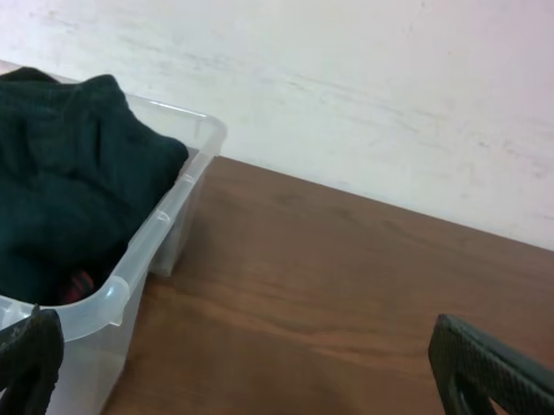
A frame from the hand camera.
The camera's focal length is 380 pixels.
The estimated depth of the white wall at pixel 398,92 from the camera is 0.560 m.
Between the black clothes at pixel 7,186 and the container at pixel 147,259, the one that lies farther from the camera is the black clothes.
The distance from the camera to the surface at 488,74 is 0.540 m.
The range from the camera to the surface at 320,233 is 0.498 m.
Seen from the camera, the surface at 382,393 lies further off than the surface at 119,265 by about 0.145 m.
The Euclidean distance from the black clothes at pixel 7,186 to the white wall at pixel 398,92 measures 0.513 m.
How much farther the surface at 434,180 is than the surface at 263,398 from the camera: 0.342 m.
